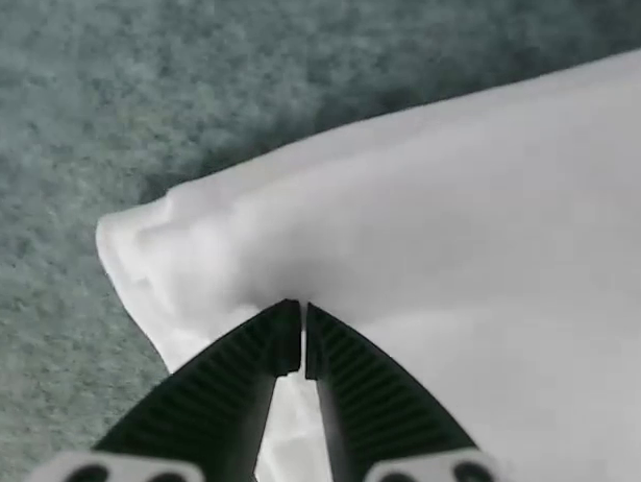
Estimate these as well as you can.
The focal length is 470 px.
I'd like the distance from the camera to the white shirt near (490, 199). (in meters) 0.121m
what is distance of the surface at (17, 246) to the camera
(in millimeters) 141mm
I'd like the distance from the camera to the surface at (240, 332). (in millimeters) 116mm
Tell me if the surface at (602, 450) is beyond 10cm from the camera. yes
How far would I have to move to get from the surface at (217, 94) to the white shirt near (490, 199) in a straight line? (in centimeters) 7.4cm
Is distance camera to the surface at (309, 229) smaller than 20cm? yes
